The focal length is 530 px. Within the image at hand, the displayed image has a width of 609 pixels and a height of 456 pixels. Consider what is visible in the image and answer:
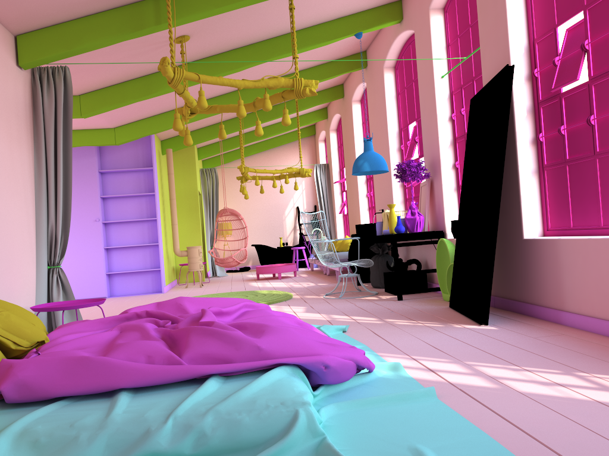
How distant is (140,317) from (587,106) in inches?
146

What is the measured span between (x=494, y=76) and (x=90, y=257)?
761 cm

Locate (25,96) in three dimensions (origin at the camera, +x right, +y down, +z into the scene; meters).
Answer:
(-2.68, -1.33, 5.08)

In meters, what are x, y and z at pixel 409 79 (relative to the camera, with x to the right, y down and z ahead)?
(1.60, -2.37, 8.05)

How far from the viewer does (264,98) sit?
210 inches

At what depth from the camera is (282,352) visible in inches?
103

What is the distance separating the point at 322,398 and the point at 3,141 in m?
3.56

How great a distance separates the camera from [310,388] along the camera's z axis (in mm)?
2704

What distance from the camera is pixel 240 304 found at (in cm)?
353

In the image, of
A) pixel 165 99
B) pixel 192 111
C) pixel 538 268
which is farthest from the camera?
pixel 165 99

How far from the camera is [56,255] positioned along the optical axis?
5162 mm

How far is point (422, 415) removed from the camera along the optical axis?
2.45 meters

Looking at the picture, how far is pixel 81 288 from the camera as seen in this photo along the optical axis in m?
9.55

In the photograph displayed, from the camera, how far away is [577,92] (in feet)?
13.9

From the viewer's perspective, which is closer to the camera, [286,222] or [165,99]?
[165,99]

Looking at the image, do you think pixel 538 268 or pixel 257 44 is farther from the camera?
pixel 257 44

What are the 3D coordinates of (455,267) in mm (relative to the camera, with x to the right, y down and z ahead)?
(1595, 353, 5558)

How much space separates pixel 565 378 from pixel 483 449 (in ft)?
3.60

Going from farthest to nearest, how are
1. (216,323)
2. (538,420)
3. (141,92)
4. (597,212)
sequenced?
(141,92)
(597,212)
(216,323)
(538,420)

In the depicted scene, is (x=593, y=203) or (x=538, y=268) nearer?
(x=593, y=203)

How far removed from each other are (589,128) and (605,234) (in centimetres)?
85

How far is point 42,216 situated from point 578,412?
477 centimetres

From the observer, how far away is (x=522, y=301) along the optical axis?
4.90 metres
